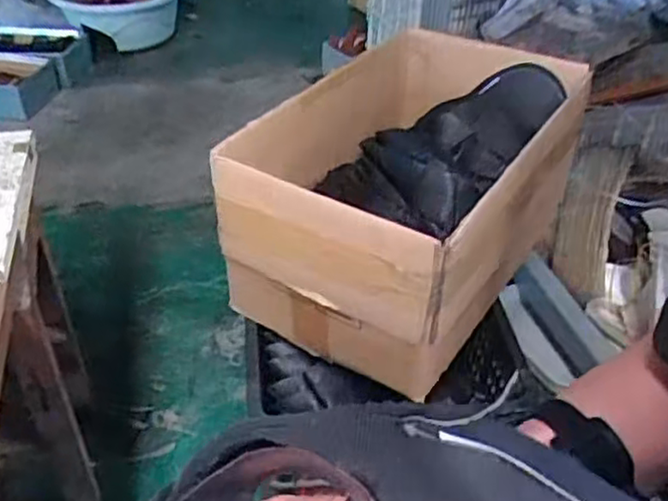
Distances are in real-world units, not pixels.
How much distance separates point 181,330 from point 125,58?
1.647 meters

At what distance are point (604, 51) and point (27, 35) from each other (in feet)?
6.405

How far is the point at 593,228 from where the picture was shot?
1.249 metres

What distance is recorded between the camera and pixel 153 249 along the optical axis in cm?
156.4

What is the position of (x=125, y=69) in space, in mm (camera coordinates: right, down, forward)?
(-793, -691, 2579)

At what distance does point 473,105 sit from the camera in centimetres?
107.7

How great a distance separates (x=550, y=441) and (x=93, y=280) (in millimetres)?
1196

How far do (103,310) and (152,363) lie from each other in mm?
164

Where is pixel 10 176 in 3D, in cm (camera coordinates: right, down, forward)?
(-38.9, -8.9, 81.5)

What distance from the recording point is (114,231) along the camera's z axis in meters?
1.631

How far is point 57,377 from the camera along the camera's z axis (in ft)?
2.574

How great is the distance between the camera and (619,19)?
5.165 ft

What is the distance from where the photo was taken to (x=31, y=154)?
880 mm

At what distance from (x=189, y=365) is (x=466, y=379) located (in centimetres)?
53.4

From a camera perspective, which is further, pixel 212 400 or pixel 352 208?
pixel 212 400

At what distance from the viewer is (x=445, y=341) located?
0.798 meters

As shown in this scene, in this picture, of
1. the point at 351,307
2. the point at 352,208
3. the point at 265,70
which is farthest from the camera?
the point at 265,70

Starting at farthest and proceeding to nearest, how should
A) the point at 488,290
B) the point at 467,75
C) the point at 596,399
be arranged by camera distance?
the point at 467,75, the point at 488,290, the point at 596,399

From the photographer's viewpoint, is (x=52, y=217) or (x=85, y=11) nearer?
(x=52, y=217)

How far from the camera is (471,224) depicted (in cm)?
69.7

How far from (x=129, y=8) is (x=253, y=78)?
0.562 meters

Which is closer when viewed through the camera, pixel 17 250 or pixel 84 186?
pixel 17 250

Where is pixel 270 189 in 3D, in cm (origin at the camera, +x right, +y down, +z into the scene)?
(-7.0, -6.8, 75.1)
